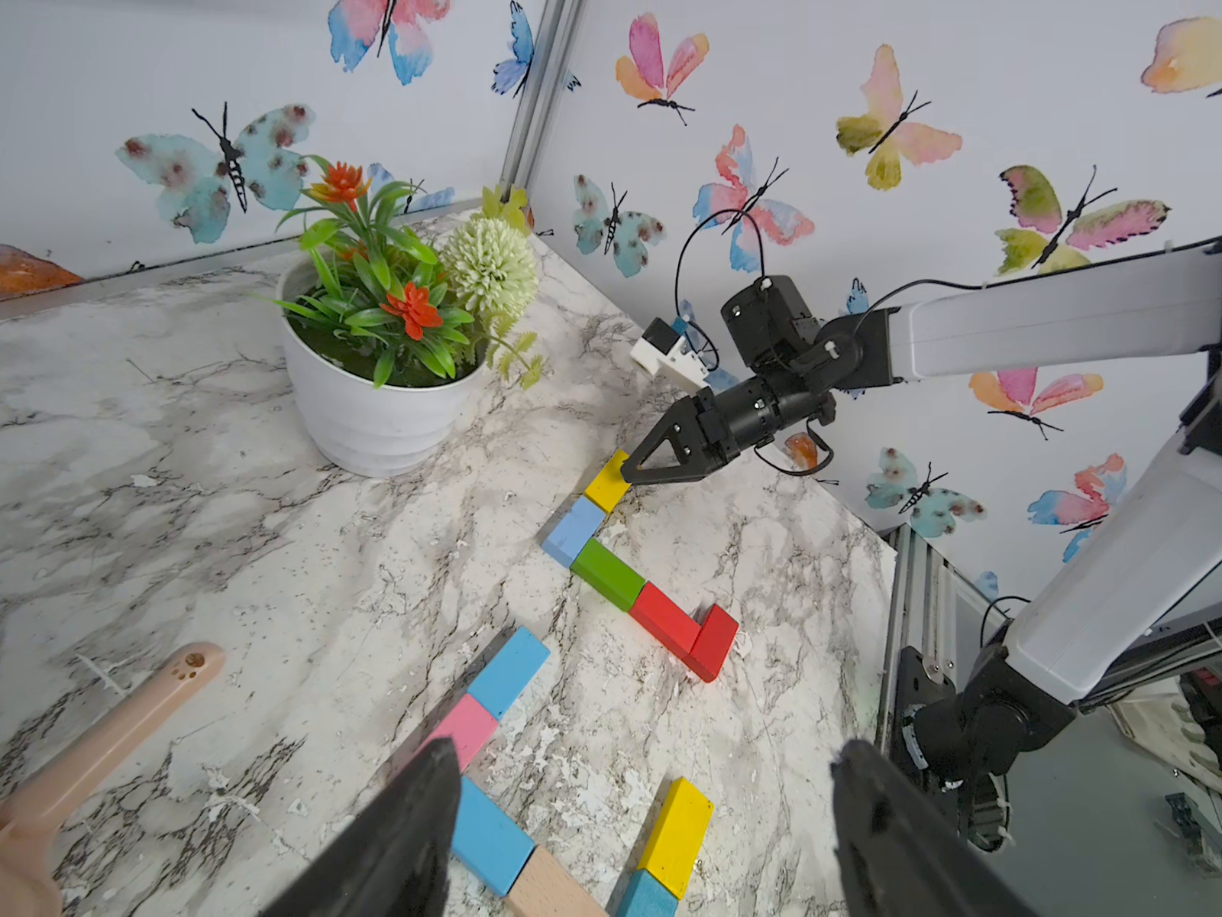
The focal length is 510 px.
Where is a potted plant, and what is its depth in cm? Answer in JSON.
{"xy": [400, 313], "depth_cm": 29.7}
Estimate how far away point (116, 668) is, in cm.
27.1
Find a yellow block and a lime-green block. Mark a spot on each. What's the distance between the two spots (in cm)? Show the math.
Yellow block: pixel (670, 857), depth ≈ 33.4 cm
Lime-green block: pixel (599, 565), depth ≈ 43.5 cm
Offset in the image plane ≈ 16.9 cm
Depth offset = 43.5 − 33.4 = 10.1 cm
Straight-line distance = √(offset in the image plane² + depth offset²) = √(16.9² + 10.1²) = 19.7 cm
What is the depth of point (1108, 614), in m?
0.346
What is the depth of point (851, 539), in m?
0.661
